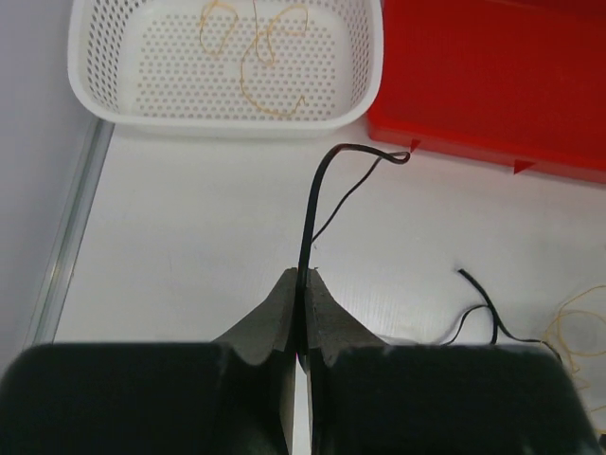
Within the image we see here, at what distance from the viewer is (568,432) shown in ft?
0.096

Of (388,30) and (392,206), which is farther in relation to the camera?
(388,30)

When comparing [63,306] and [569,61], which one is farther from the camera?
[569,61]

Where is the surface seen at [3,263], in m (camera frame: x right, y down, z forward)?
(-0.351, 0.034, 0.426)

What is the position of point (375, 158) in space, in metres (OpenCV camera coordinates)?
(0.094, -0.100, 0.500)

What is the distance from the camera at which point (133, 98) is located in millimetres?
496

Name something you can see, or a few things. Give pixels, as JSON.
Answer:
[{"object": "black cable", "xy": [314, 194]}]

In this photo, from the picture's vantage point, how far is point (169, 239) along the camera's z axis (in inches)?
18.63

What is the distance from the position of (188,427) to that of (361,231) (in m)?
0.461

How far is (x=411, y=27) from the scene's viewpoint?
1.756ft

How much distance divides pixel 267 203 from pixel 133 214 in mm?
173

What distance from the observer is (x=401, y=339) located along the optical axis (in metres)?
0.462

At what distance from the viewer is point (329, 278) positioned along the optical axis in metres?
0.472

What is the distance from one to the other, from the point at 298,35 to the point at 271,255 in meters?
0.311

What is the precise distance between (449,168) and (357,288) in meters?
0.206

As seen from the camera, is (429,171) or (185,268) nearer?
(185,268)

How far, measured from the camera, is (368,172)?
0.495m

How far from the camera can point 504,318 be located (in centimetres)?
47.3
